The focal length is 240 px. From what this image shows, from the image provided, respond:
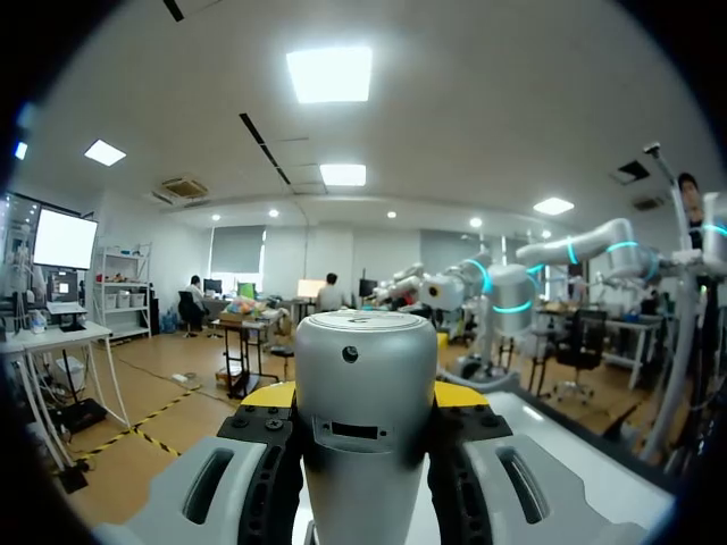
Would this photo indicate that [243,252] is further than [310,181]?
Yes

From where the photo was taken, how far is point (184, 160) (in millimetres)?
2100

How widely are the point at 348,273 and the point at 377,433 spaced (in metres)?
4.694

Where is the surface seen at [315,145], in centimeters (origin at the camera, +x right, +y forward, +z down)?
(-61.4, 237.8, -153.8)

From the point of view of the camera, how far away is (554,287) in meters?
3.982

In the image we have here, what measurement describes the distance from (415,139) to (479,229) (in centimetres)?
325.0

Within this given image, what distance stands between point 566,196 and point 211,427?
17.777 feet

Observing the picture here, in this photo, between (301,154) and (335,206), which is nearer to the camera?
(301,154)

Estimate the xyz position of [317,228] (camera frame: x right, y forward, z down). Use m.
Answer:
(-1.055, 4.756, -1.069)

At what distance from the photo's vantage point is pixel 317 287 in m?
4.629

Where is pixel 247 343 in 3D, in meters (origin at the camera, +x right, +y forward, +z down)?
(-1.385, 2.420, 0.707)

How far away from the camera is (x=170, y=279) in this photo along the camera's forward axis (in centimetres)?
371.6

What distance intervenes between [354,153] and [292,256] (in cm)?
269.2

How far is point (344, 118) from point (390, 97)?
1.695ft

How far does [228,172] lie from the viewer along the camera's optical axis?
8.891 ft

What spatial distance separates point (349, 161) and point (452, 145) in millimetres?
1296

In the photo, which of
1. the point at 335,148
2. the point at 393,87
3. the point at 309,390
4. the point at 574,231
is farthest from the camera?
the point at 574,231

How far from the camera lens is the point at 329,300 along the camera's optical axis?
420.6 centimetres

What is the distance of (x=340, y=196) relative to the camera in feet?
12.525

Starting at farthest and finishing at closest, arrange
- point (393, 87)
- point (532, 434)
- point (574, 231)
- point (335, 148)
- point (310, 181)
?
point (574, 231) → point (310, 181) → point (335, 148) → point (393, 87) → point (532, 434)

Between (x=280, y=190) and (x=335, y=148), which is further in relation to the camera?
(x=280, y=190)

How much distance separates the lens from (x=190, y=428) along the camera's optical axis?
3.772 feet

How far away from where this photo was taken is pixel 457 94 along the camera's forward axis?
1.458m
